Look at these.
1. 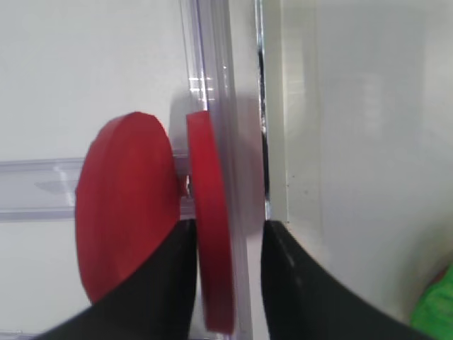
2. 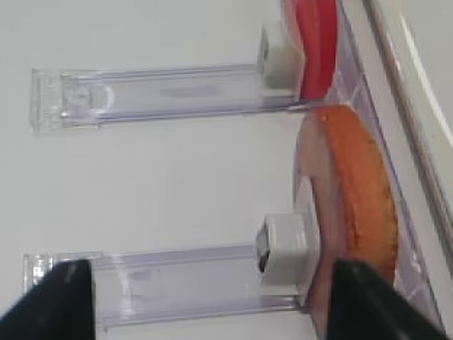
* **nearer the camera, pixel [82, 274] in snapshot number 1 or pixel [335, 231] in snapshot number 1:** pixel [82, 274] in snapshot number 1
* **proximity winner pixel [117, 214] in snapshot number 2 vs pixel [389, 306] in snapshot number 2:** pixel [389, 306] in snapshot number 2
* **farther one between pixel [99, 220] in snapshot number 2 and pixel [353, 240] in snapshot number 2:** pixel [99, 220] in snapshot number 2
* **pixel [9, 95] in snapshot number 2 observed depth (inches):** 15.3
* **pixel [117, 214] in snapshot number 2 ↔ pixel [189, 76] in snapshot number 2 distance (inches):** 3.8
